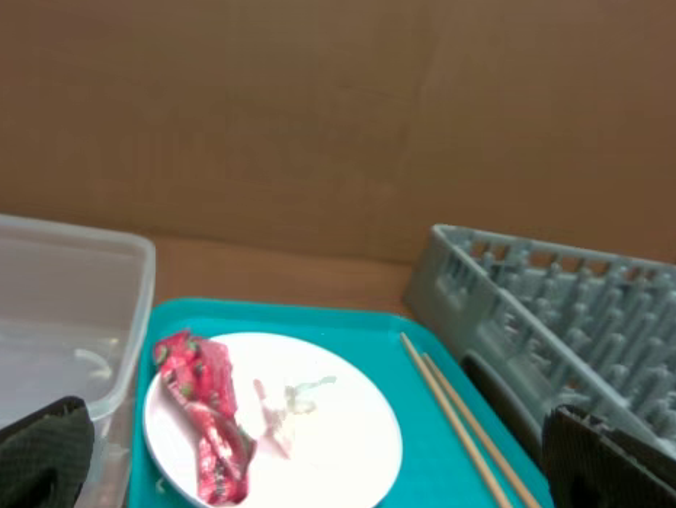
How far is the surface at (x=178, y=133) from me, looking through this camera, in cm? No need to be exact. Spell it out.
fifty-five centimetres

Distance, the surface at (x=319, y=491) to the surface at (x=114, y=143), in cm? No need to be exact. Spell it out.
forty-four centimetres

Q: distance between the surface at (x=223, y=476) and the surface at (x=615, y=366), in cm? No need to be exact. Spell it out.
forty-seven centimetres

